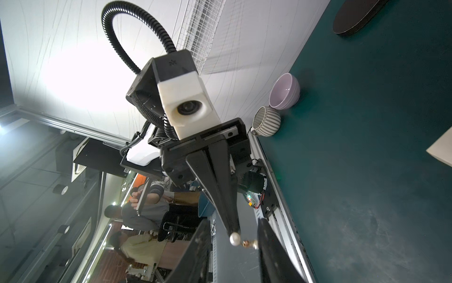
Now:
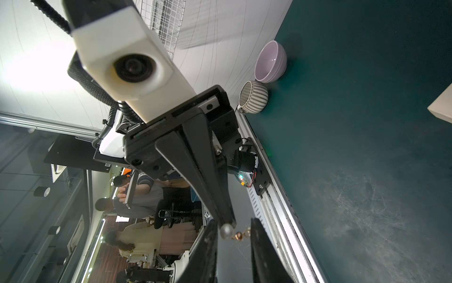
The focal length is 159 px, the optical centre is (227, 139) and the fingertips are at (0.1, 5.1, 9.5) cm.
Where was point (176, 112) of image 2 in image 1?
[204, 135]
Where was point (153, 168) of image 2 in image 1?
[178, 176]
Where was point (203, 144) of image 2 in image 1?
[223, 163]
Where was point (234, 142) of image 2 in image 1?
[245, 165]
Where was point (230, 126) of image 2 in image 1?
[244, 151]
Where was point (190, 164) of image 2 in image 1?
[210, 178]
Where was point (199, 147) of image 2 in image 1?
[219, 165]
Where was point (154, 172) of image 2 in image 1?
[178, 179]
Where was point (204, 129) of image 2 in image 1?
[225, 152]
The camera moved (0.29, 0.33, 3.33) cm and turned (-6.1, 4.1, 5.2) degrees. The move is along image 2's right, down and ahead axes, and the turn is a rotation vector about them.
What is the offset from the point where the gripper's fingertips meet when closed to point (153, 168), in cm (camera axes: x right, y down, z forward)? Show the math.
Same point in image 1: (178, 176)
Lens distortion: small
With the camera's turn undone = (178, 176) rotated by (6.1, -4.1, -5.2) degrees = (169, 164)
Parallax in x = 169 - 153 = 16 px
Pixels from centre = 169 - 227 = -58 px
Depth = (focal length * move right - pixels from centre * move ahead) / parallax = (159 * 0.29 - (-58) * 3.33) / 16 = (46.11 - (-193.14)) / 16 = 239.25 / 16 = 15.0 cm
Right of the camera = (x - centre x) * depth / focal length = (153 - 227) * 15.0 / 159 = -7.0 cm
Down from the camera = (y - centre y) * depth / focal length = (168 - 139) * 15.0 / 159 = 2.7 cm
Offset = (right, down, depth) - fingertips = (-7.0, 2.7, 15.0) - (0.1, 5.1, 9.5) = (-7.1, -2.4, 5.5) cm
Between the fingers? no
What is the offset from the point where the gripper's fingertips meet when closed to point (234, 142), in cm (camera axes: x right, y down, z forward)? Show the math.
Same point in image 1: (245, 165)
Lens distortion: small
With the camera's turn undone = (245, 165) rotated by (6.1, -4.1, -5.2) degrees = (235, 147)
Parallax in y = 147 - 142 = 5 px, too small to triangulate
Depth by eye ≈ 17.3 cm
Right of the camera = (x - centre x) * depth / focal length = (234 - 227) * 17.3 / 159 = 0.8 cm
Down from the camera = (y - centre y) * depth / focal length = (142 - 139) * 17.3 / 159 = 0.3 cm
Offset = (right, down, depth) - fingertips = (0.8, 0.3, 17.3) - (0.1, 5.1, 9.5) = (0.7, -4.8, 7.8) cm
Between the fingers? no
